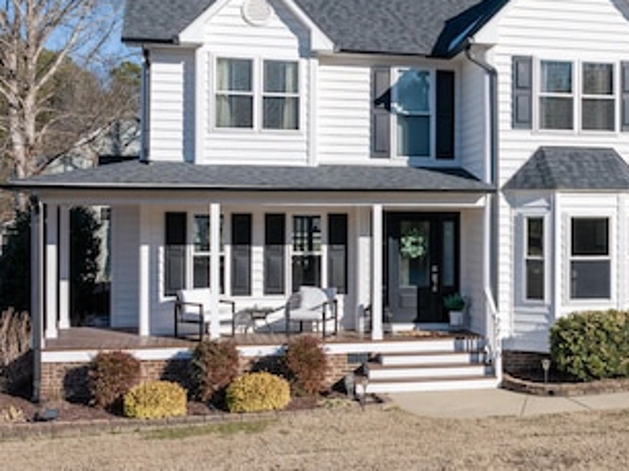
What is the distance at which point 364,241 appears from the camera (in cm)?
1644

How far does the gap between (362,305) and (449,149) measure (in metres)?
3.51

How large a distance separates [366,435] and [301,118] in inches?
273

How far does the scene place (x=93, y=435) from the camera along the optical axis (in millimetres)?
12182

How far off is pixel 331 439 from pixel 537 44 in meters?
8.44

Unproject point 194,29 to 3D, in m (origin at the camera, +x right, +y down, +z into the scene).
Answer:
(-2.10, -3.66, 15.54)

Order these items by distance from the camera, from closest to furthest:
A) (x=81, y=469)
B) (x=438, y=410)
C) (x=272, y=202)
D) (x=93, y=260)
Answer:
(x=81, y=469) → (x=438, y=410) → (x=272, y=202) → (x=93, y=260)

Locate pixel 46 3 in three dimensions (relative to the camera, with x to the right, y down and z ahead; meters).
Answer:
(-8.39, -7.40, 28.40)

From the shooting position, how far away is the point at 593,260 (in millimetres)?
14791

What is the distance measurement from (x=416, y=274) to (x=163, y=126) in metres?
5.46

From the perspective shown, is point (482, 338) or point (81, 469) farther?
point (482, 338)

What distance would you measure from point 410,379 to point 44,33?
64.9ft

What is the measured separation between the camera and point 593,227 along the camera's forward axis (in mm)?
14849

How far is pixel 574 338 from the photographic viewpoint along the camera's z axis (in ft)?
45.0

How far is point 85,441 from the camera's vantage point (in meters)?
11.7

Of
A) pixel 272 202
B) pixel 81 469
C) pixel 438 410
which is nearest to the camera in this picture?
pixel 81 469

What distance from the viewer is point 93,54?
29776 millimetres

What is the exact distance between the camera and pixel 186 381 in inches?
549

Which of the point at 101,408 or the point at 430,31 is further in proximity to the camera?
the point at 430,31

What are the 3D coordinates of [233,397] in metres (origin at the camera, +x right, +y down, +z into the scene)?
(-1.16, 2.40, 13.00)

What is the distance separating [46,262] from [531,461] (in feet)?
36.6

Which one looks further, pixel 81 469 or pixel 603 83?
pixel 603 83

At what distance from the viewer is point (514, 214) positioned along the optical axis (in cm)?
1504
